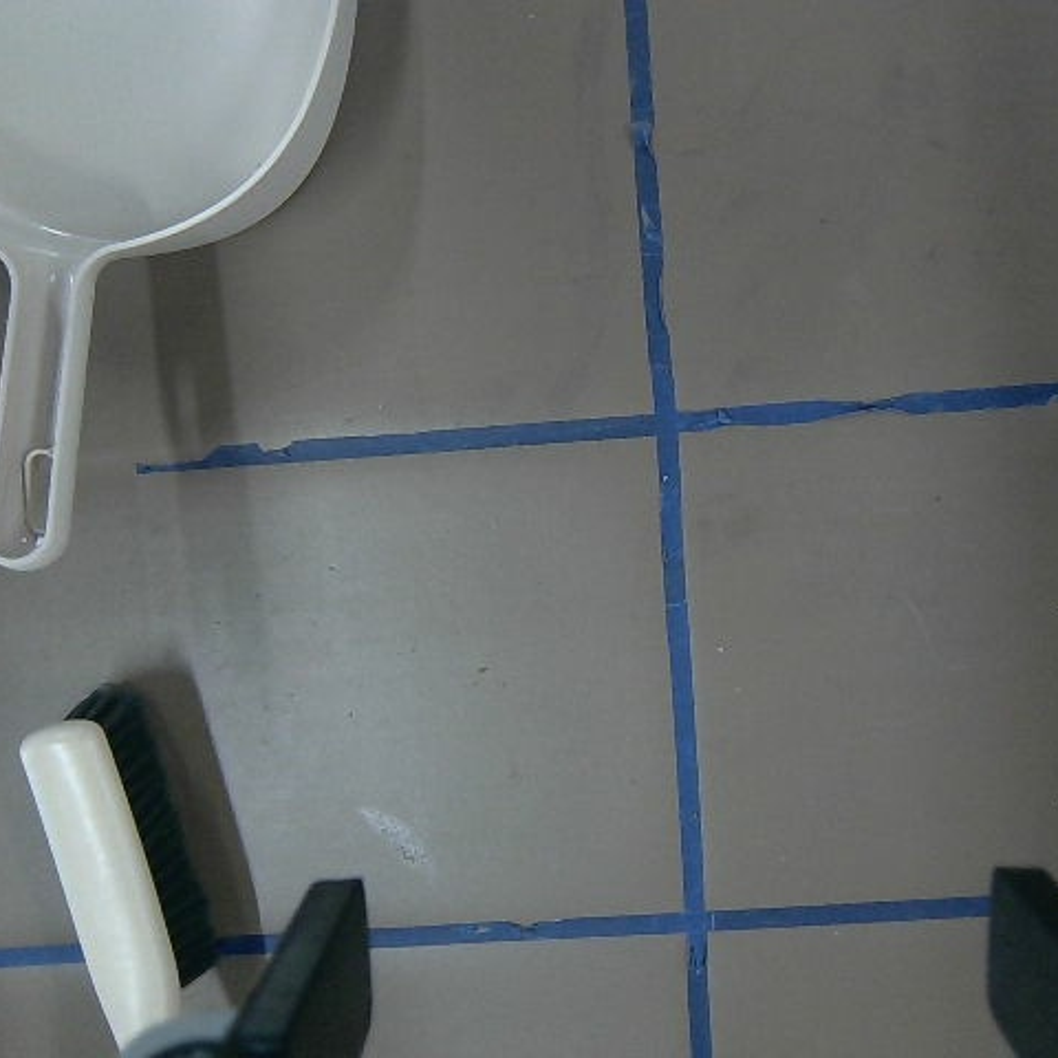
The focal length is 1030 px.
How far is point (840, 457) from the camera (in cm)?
47.0
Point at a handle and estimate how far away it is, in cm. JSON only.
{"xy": [25, 527], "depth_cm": 40.8}
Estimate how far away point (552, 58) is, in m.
0.458
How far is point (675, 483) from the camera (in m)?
0.474
